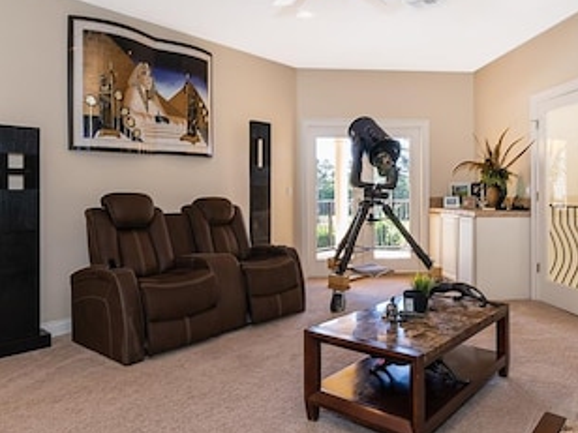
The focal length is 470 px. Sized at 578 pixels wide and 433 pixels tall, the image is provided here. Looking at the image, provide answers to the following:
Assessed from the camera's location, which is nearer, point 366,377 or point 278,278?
point 366,377

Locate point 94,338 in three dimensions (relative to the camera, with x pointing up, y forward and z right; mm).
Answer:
(-839, 3343, -1344)

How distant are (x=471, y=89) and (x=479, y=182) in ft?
4.44

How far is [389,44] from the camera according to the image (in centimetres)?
482

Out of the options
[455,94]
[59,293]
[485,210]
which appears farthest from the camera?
[455,94]

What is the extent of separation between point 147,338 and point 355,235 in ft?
6.78

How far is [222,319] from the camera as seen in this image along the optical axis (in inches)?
143

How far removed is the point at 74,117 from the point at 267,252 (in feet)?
6.45

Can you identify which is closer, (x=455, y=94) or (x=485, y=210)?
(x=485, y=210)

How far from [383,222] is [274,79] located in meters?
2.24

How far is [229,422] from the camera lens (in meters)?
2.34

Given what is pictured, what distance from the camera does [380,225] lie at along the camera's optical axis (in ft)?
19.8

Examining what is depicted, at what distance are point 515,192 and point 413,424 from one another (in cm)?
375

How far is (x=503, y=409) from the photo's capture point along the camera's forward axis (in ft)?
7.95

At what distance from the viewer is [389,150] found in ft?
13.9

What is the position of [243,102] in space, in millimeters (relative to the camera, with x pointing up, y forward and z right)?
(1280, 5189, -502)

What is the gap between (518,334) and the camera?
359 centimetres

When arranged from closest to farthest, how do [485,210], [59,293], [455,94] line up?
[59,293] < [485,210] < [455,94]

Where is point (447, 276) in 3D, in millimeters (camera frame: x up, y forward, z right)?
(-656, 5246, 1770)

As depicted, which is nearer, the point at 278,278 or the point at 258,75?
the point at 278,278

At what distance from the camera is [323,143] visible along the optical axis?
597cm

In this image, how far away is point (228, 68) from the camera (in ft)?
16.4

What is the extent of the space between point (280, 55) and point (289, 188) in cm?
158
